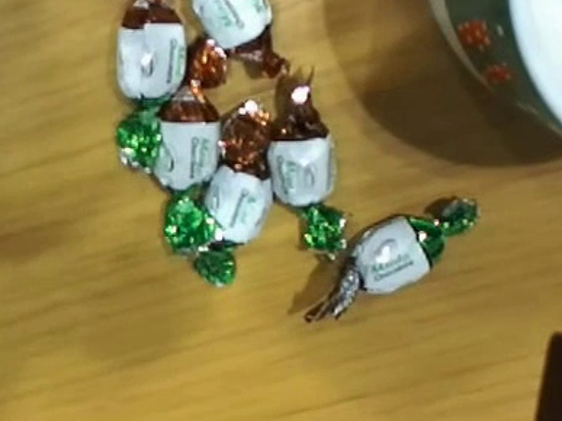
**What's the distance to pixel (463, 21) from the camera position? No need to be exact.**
28cm

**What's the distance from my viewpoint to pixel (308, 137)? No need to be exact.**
33cm

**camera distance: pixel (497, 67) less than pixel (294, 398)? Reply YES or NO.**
YES

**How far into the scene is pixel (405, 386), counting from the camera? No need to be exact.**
38cm

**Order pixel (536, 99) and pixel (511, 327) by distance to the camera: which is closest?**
pixel (536, 99)

